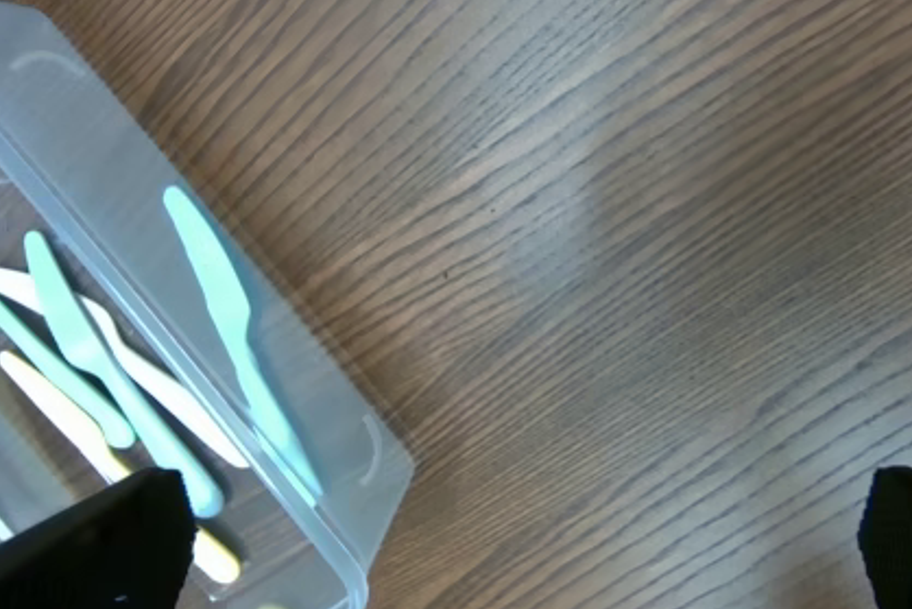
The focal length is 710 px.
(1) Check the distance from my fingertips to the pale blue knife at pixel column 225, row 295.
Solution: Approximately 28.4 centimetres.
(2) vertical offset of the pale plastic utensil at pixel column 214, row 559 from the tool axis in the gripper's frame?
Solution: Down: 24.3 centimetres.
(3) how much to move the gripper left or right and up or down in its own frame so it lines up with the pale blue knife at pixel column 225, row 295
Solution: Left: 14.2 centimetres / down: 9.6 centimetres.
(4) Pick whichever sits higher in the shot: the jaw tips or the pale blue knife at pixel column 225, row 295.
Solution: The pale blue knife at pixel column 225, row 295.
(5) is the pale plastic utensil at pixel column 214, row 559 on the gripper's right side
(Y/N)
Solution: N
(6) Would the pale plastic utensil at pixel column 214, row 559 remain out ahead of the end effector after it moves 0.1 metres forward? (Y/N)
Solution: Y
